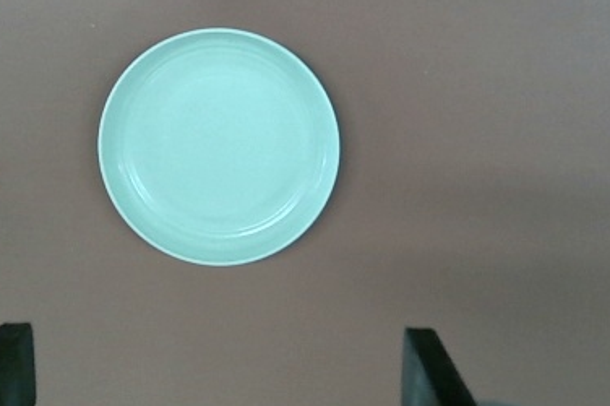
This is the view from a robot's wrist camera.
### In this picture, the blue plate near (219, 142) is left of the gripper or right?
Left

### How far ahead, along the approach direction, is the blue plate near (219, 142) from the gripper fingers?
374 mm

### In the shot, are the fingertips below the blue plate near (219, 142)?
Yes

